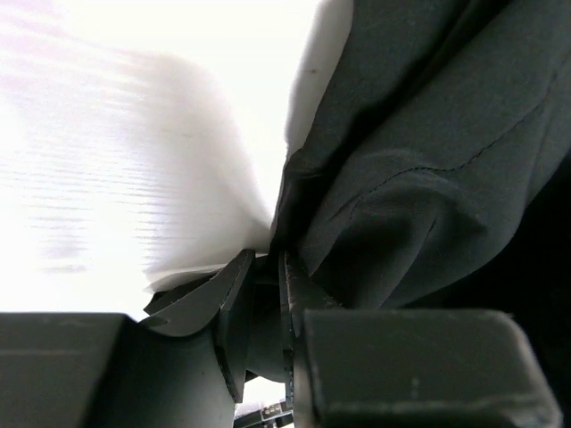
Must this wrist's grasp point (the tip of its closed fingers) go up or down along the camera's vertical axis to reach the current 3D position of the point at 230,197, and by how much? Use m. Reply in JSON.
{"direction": "up", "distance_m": 0.023}

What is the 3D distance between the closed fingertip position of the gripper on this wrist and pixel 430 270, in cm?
7.4

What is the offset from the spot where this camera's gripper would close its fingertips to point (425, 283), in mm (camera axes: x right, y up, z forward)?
(73, -14, 12)

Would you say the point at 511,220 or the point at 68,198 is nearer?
the point at 68,198

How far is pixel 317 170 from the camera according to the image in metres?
0.108

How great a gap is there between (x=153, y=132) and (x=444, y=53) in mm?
71

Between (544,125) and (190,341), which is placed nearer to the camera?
(190,341)

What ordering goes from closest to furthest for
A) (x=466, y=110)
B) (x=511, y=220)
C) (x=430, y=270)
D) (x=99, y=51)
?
(x=99, y=51)
(x=466, y=110)
(x=511, y=220)
(x=430, y=270)

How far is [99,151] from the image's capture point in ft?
0.271

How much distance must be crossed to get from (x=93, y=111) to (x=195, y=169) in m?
0.030

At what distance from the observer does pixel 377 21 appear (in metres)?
0.073

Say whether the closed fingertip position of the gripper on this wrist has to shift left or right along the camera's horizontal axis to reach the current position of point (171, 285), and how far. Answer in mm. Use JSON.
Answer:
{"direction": "left", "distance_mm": 42}

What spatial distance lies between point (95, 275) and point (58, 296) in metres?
0.021

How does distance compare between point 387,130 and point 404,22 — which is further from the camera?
point 387,130

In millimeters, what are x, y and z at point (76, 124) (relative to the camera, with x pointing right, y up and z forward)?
(-44, 20, 75)

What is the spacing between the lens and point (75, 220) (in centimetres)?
10.2

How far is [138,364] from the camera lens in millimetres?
40

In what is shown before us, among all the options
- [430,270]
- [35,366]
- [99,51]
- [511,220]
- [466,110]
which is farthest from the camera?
[430,270]

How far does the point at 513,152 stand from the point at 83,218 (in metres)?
0.133

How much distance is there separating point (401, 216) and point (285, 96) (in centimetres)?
6.6

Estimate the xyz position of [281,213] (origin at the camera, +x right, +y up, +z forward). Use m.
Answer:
(0.001, 0.001, 0.125)

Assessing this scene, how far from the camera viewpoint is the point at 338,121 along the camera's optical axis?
9.4 centimetres

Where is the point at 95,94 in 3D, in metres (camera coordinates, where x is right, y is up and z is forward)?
(-0.037, 0.025, 0.070)

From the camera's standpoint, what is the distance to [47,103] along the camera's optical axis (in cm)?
6.9

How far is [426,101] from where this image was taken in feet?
0.294

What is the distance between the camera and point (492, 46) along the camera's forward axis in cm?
7.9

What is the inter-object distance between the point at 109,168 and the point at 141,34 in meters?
0.038
